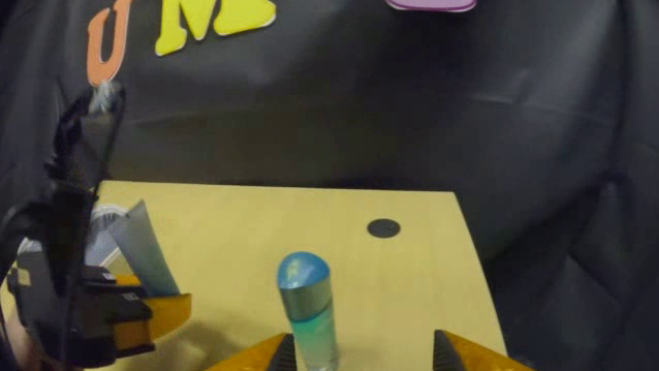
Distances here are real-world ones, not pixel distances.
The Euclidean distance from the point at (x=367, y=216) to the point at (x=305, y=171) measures 202 mm.
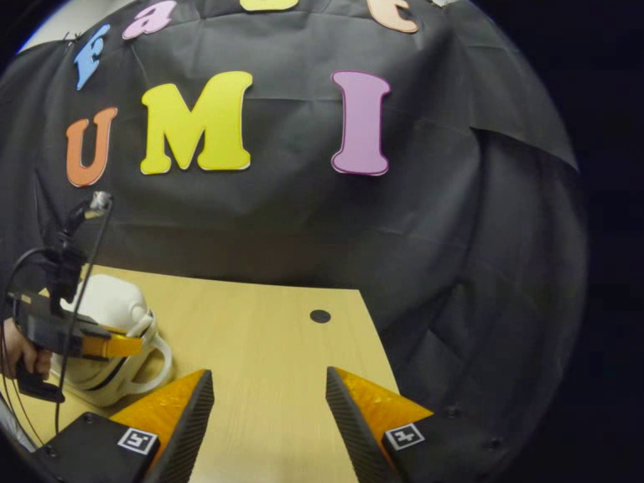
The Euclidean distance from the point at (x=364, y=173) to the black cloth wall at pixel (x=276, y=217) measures 285 mm.
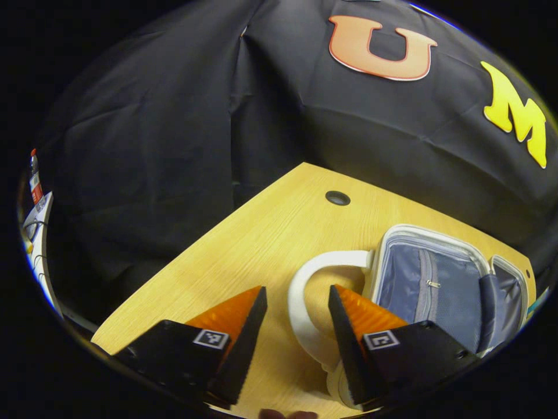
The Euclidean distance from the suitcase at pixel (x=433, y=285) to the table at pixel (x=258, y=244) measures 225 mm.
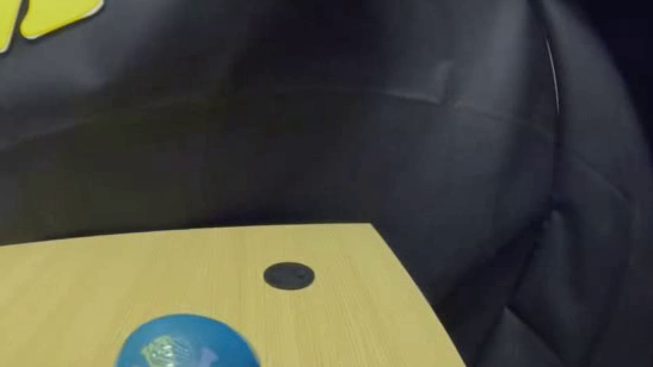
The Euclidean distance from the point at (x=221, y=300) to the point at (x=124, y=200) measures 278 mm.
